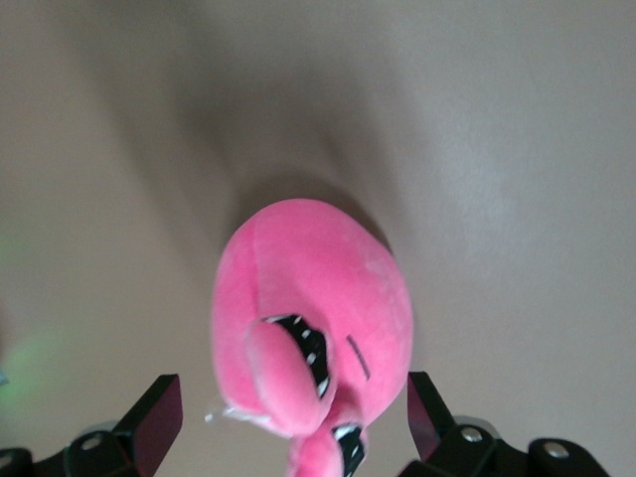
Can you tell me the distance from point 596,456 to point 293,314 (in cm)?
33.9

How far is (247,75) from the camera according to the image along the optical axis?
0.33 meters

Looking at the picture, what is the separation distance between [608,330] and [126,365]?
0.49 meters

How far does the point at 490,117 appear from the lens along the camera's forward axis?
29.8cm

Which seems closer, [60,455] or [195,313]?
[60,455]

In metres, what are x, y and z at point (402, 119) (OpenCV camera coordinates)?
(0.067, -0.098, 0.313)

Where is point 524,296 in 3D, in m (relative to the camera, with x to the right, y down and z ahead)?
(0.175, 0.048, 0.328)

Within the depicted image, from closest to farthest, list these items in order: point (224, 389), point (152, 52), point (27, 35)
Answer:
point (224, 389) → point (152, 52) → point (27, 35)

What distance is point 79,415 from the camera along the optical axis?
48.7cm

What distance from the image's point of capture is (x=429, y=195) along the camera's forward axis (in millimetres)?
323

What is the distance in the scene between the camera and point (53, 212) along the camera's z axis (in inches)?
16.25

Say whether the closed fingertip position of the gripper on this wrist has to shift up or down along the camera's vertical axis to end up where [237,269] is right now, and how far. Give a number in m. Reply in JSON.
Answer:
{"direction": "up", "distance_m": 0.039}

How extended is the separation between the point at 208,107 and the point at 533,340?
1.166 feet

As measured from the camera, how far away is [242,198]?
0.36 meters

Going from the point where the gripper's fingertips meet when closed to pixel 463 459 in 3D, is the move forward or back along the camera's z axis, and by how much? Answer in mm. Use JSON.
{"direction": "back", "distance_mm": 70}

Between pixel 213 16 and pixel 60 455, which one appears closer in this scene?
pixel 60 455

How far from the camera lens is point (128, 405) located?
463mm

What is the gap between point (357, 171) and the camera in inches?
13.05

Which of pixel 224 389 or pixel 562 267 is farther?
pixel 562 267

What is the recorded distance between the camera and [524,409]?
354 mm

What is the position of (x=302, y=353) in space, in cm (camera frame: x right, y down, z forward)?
(-0.9, 5.7, 19.3)

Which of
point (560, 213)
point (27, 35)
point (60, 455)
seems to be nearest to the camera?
point (60, 455)

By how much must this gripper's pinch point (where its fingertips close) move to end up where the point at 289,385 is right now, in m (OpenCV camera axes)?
(-0.004, 0.008, 0.016)

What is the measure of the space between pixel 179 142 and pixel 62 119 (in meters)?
0.13

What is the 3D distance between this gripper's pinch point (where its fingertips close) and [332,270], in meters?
0.09

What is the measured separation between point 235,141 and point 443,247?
0.683ft

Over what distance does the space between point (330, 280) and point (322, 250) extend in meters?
0.02
